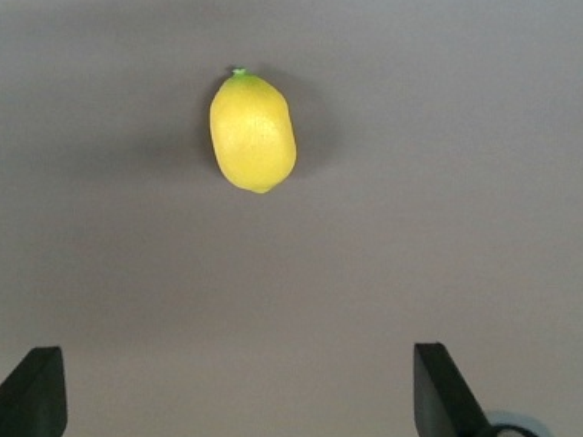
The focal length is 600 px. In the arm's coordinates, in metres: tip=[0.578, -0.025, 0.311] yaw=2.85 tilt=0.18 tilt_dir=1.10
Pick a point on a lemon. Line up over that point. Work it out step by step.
Lemon: at (253, 143)
Spot straight below the gripper: (273, 111)
Gap right in the image ≈ -0.013 m
Gap up in the image ≈ -0.020 m
Image right, in the arm's axes = (cos(yaw), sin(yaw)) = (cos(2.85), sin(2.85)) = (-0.958, 0.287)
Image up, in the arm's axes = (-sin(yaw), cos(yaw)) = (-0.287, -0.958)
Move = gap right × image right + gap up × image up = -0.013 × (-0.958, 0.287) + (-0.020) × (-0.287, -0.958) = (0.018, 0.015) m
New position = tip + move = (0.578, -0.025) + (0.018, 0.015) = (0.596, -0.010) m
Distance to move = √(0.018² + 0.015²) = 0.023 m
Lined up to begin with (within 0.02 m)? 0.023 ≥ 0.02, so no
